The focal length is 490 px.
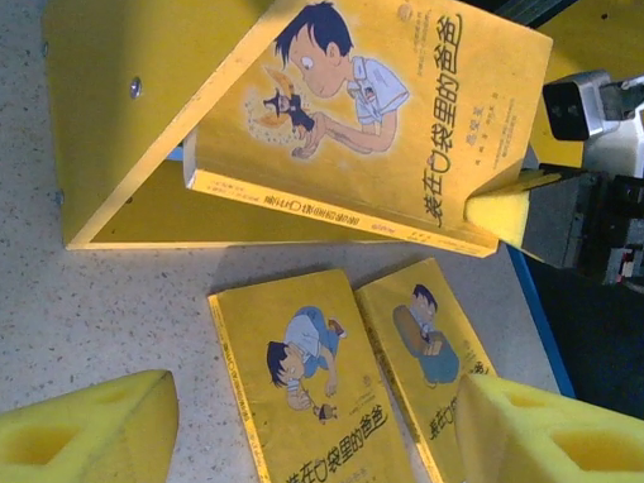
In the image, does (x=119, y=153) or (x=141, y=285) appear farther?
(x=141, y=285)

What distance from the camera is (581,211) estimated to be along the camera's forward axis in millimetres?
311

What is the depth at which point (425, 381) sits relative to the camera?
505 millimetres

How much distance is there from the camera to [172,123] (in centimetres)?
22.1

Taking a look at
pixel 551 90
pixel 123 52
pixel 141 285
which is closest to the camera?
pixel 123 52

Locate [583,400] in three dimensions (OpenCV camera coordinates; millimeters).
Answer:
(392, 237, 754)

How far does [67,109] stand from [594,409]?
351 mm

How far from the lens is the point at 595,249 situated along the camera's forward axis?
1.019 ft

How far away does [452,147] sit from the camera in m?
0.304

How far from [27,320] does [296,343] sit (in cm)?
20.1

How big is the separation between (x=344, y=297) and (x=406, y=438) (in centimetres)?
14.7

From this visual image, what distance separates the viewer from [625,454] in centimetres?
6.9

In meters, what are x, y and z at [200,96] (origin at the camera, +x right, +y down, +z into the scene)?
(-0.052, -0.062, 0.207)

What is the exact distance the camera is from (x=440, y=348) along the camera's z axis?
0.540 metres

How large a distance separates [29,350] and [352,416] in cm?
25.4

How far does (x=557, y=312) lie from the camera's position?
2.584ft

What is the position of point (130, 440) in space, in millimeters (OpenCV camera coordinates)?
(-29, 30, 74)

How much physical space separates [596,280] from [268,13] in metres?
0.256

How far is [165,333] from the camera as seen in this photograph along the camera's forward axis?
356 millimetres

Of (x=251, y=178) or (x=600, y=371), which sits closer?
(x=251, y=178)

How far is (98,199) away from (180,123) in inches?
3.84

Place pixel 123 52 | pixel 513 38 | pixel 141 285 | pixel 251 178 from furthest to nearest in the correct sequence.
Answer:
1. pixel 141 285
2. pixel 513 38
3. pixel 123 52
4. pixel 251 178

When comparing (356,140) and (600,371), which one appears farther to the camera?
(600,371)
